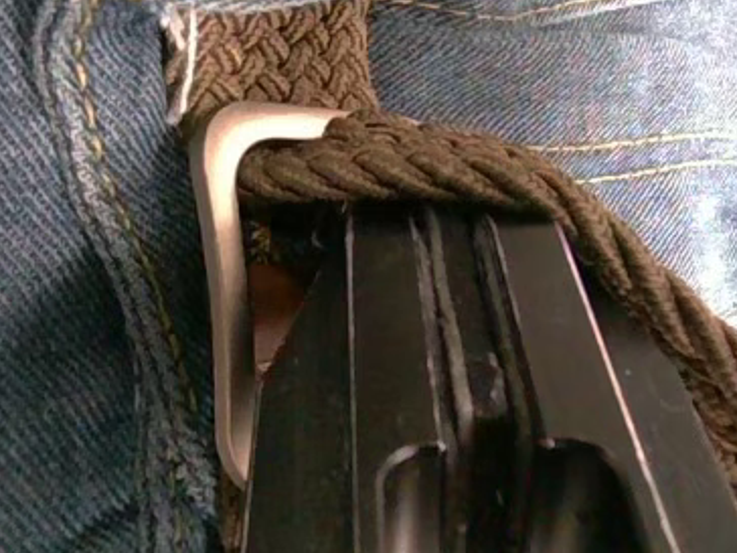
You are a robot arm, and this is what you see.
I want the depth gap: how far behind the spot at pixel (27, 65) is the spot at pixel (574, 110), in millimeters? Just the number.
63
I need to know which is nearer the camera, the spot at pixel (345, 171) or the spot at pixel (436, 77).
spot at pixel (345, 171)
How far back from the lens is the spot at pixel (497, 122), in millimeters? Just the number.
135
